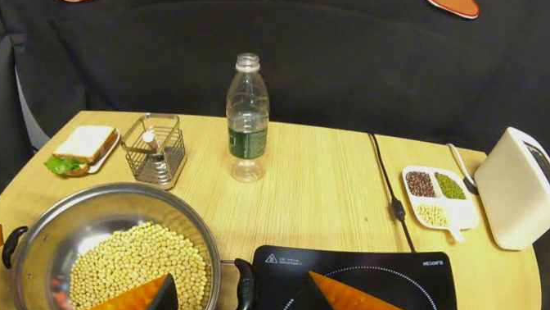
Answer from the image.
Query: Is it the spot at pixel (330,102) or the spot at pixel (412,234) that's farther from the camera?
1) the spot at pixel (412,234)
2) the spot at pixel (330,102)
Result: 2)
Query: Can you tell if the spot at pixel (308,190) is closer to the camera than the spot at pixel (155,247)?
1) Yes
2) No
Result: 2)
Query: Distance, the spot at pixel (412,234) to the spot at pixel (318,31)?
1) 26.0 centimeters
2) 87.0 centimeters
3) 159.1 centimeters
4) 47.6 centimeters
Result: 4)
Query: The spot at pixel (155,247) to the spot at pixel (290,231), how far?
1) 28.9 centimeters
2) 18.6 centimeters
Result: 2)
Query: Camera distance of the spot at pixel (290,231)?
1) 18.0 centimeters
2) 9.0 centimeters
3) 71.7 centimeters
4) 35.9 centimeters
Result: 4)
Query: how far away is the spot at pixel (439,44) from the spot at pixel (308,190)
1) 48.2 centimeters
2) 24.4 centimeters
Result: 1)
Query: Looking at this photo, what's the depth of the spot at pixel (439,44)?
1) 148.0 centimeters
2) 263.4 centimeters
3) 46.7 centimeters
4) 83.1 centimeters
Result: 3)
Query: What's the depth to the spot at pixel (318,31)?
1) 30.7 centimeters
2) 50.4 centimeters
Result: 2)
